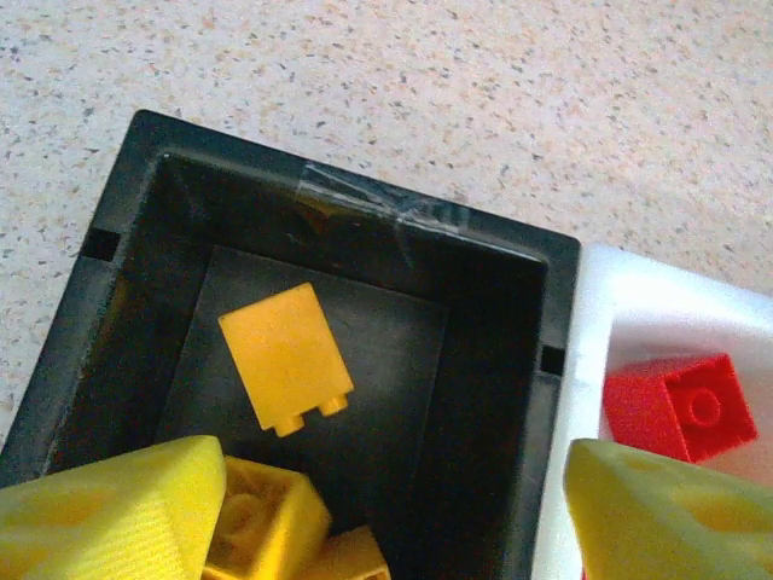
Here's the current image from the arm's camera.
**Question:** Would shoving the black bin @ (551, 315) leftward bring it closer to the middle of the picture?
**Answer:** yes

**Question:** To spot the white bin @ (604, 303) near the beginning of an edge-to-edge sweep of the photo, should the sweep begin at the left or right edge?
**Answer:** right

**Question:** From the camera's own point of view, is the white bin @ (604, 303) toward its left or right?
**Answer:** right

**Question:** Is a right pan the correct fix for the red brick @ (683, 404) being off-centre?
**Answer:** yes

